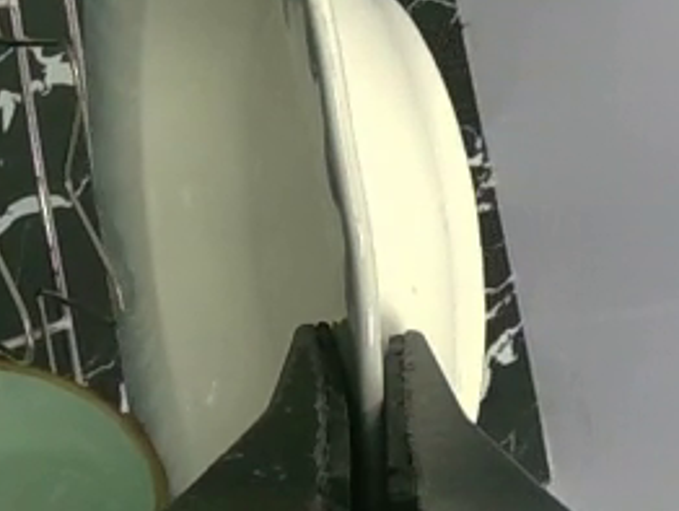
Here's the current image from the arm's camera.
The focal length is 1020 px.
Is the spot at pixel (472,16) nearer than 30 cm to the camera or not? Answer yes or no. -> No.
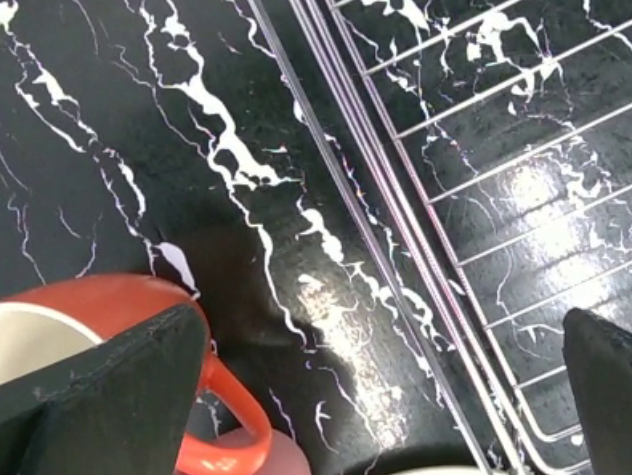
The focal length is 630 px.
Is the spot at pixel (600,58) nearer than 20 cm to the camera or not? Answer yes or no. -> No.
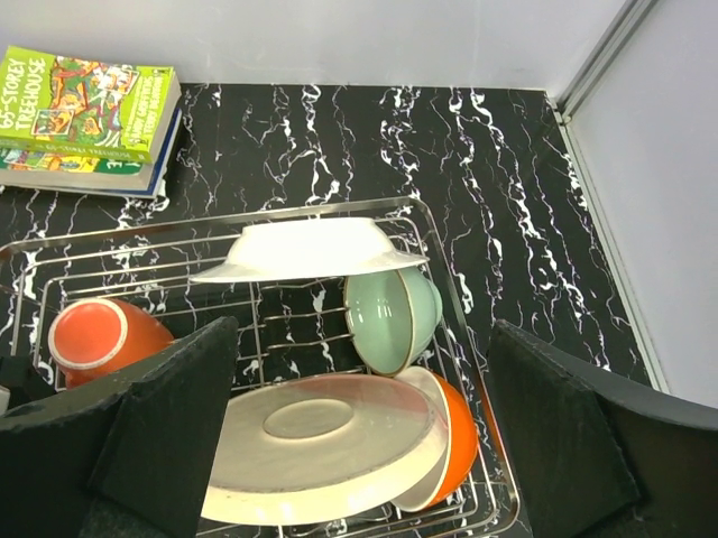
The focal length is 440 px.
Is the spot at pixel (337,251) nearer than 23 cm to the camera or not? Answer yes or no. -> No.
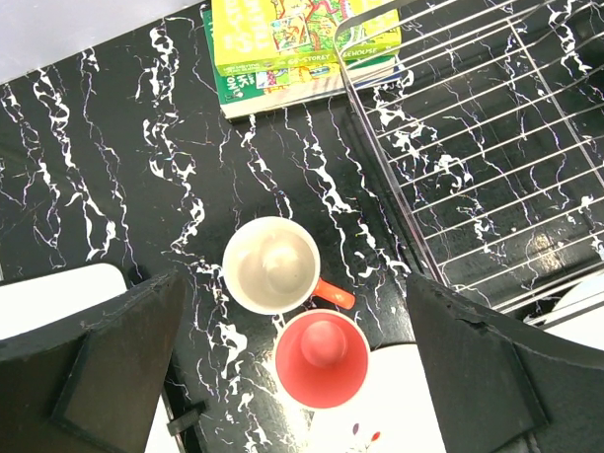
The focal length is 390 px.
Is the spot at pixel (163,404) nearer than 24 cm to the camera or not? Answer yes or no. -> No.
